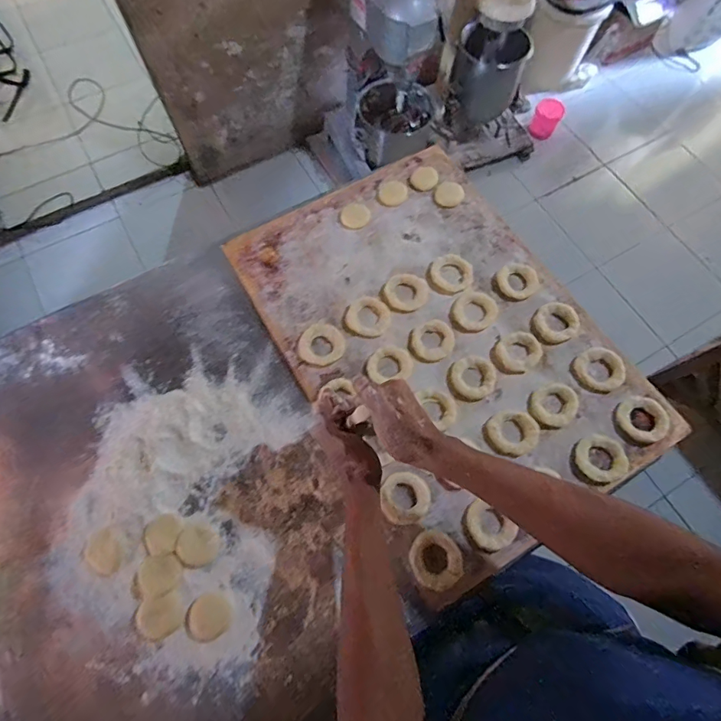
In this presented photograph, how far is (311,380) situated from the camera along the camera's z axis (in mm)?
607

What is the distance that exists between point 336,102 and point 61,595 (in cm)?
181.0

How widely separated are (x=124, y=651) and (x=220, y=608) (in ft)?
0.378

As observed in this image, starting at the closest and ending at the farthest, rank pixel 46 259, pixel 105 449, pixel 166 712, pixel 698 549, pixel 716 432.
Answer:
1. pixel 698 549
2. pixel 166 712
3. pixel 105 449
4. pixel 716 432
5. pixel 46 259

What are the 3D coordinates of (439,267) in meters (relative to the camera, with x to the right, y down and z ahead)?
(0.122, -0.144, 0.660)

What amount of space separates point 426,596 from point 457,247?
19.65 inches

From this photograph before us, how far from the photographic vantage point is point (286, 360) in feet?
2.036

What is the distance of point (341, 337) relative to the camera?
0.622m

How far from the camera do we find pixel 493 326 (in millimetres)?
635

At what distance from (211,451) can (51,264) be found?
62.74 inches

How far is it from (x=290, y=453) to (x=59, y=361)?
1.201 feet

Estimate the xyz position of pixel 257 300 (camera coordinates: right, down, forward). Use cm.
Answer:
(-15.7, -9.2, 65.2)

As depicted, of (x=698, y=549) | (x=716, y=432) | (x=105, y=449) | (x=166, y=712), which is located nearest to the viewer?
(x=698, y=549)

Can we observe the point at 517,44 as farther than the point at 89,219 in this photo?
No

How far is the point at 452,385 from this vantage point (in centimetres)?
60.2

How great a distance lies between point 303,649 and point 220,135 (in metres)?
1.797

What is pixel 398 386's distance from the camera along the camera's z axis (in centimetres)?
43.5

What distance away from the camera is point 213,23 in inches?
55.86

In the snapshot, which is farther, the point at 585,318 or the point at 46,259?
the point at 46,259

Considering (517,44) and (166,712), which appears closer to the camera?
(166,712)

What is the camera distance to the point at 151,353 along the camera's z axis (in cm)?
63.0

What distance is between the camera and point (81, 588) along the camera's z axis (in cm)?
51.9

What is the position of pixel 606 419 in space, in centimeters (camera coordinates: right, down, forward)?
(34.3, 8.2, 59.6)
